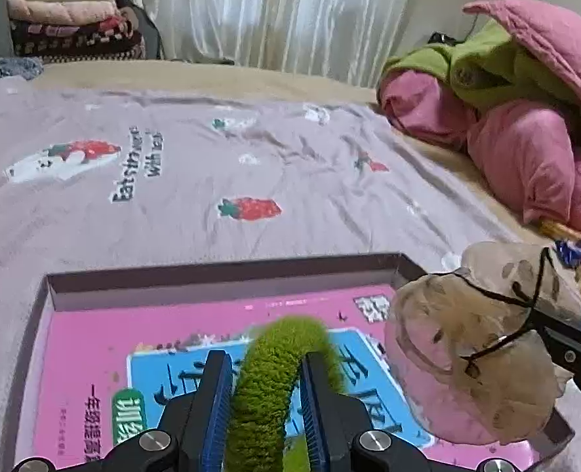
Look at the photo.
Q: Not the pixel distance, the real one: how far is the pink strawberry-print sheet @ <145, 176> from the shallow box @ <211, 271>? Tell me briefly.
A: Just about 0.232 m.
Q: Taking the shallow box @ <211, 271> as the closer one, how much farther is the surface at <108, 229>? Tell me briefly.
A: About 0.062 m.
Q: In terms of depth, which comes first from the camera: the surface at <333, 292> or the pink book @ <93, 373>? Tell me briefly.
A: The pink book @ <93, 373> sits closer.
